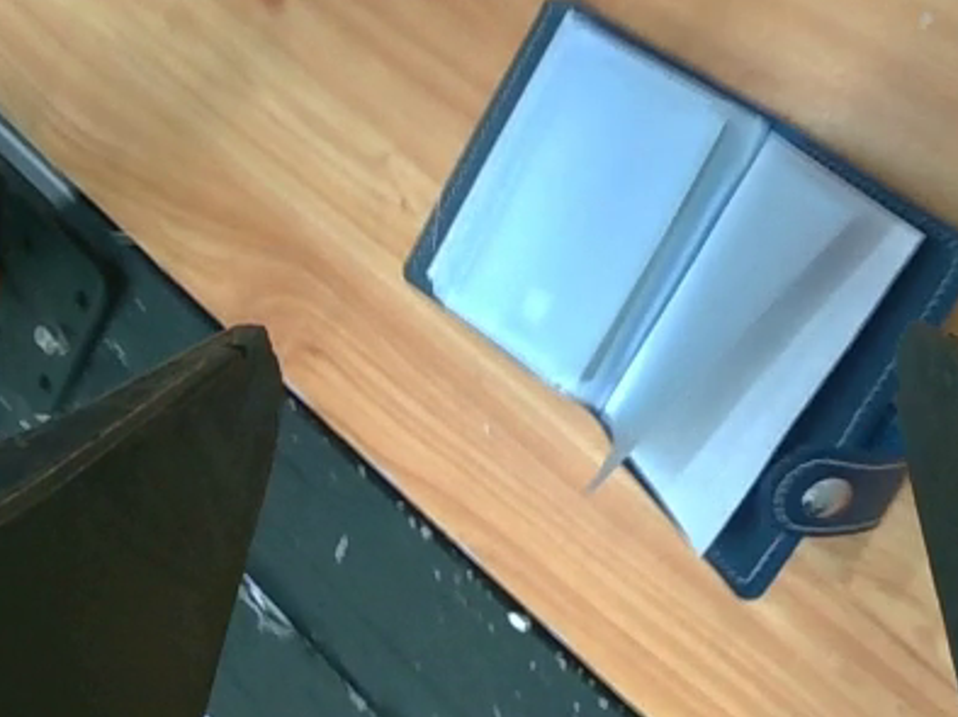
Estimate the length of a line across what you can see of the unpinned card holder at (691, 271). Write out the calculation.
Physical size: about 10.0 cm
Edges: (609, 433), (792, 129)
Size in the image = sqrt((792 - 609)^2 + (433 - 129)^2) = 355 px
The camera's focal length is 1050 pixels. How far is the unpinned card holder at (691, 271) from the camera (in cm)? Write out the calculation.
Distance from the camera = focal length * physical size / size in the image = 1050 * 10.0 / 355 = 29.6 cm
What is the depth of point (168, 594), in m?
0.112
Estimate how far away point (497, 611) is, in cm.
32.8
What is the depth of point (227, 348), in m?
0.133
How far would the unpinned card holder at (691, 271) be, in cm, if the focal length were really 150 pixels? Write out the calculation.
Distance from the camera = focal length * physical size / size in the image = 150 * 10.0 / 355 = 4.2 cm
